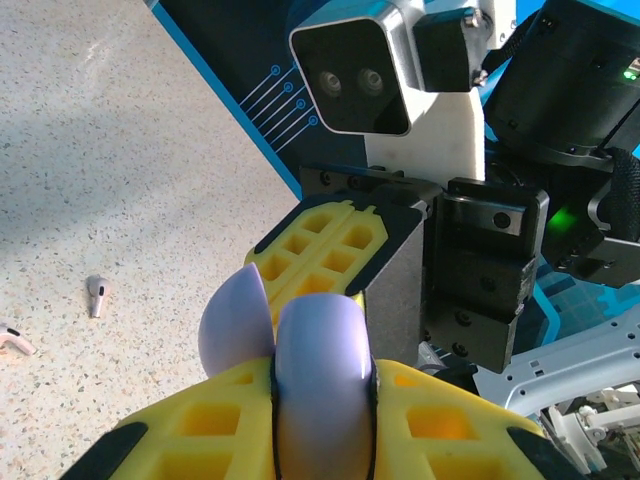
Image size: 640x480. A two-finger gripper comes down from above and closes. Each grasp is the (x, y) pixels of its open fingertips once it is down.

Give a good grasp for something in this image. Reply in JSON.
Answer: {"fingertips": [[72, 294], [123, 300]]}

